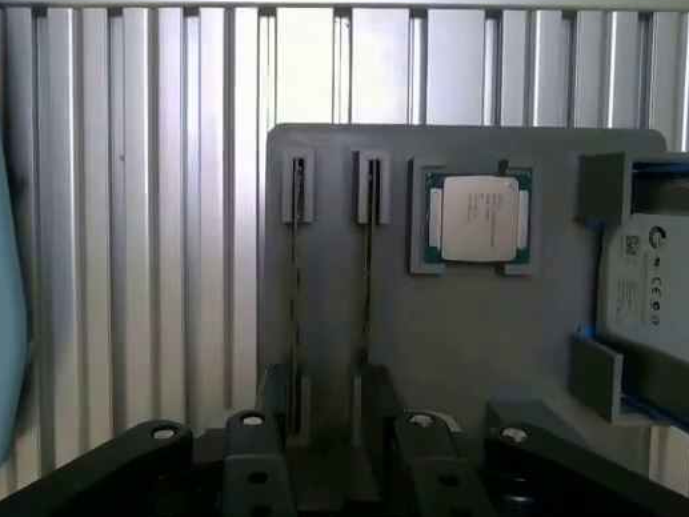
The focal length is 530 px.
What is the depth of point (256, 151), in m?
0.278
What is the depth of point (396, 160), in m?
0.269
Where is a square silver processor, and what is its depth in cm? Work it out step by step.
Position in the image: (477, 213)
Endpoints: (429, 219), (527, 219)
Apparent size = 527 − 429 = 98 px
Actual size ≈ 4.9 cm
Depth = focal length × actual size / apparent size = 530 × 4.9 / 98 = 26.5 cm
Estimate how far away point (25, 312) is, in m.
0.253
